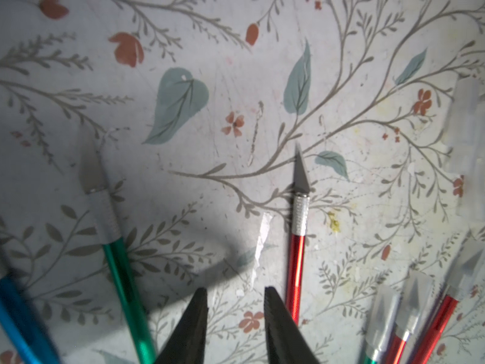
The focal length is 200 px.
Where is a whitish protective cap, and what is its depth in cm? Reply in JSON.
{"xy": [419, 283], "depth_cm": 14.8}
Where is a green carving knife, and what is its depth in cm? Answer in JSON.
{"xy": [91, 176], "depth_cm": 8.0}
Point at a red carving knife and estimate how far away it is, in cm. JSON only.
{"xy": [299, 176], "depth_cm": 11.0}
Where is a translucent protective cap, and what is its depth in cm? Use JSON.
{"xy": [380, 324], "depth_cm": 13.8}
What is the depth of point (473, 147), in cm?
14.6
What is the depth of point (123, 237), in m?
0.089
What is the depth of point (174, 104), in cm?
8.6
